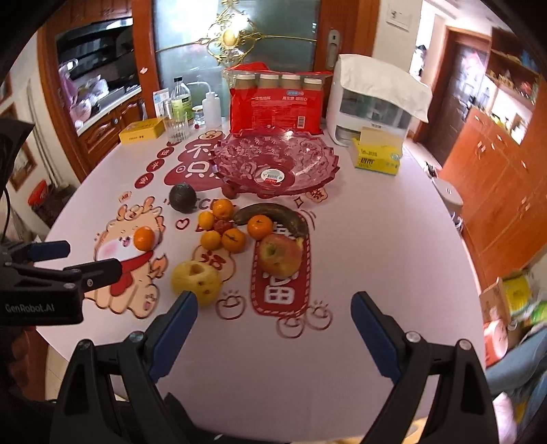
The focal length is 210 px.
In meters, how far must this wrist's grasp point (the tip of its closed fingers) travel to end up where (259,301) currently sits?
0.185

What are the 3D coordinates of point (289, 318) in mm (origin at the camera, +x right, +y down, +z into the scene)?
(22, 122, 288)

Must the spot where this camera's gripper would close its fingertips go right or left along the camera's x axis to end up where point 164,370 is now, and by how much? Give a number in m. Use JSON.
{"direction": "left", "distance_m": 0.050}

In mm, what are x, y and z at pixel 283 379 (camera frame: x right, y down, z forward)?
(13, 196, 234)

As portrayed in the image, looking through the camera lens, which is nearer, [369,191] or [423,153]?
[369,191]

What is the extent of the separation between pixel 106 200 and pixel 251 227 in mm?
420

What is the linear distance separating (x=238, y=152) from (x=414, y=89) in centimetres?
53.1

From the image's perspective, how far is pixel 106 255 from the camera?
12.74 inches

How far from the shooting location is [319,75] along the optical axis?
483 mm

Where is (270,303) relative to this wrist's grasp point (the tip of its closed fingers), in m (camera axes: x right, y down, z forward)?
(-0.007, 0.066, 0.171)

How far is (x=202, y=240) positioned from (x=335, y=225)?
0.816ft

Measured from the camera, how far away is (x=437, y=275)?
1.098 ft

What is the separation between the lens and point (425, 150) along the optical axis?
2.246 m

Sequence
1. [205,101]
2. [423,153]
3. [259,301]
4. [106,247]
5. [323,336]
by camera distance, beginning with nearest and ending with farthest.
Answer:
[323,336] → [259,301] → [106,247] → [205,101] → [423,153]

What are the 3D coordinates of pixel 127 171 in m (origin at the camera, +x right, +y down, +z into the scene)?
(-0.438, -0.189, 0.487)

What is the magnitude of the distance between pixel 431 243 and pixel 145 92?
3.594ft

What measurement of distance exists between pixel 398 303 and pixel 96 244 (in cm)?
61.4

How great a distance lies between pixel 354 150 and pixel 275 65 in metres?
0.419

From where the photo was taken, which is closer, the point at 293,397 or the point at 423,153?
the point at 293,397

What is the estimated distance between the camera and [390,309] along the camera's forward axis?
0.296 metres

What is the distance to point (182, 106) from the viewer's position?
0.576m

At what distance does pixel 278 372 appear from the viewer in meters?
0.240

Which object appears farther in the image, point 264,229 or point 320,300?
point 264,229

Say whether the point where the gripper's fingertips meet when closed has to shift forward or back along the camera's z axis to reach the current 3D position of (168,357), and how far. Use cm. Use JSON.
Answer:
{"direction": "back", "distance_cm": 5.5}

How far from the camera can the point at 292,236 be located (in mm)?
375

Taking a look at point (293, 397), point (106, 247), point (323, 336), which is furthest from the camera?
point (106, 247)

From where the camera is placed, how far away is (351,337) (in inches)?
10.67
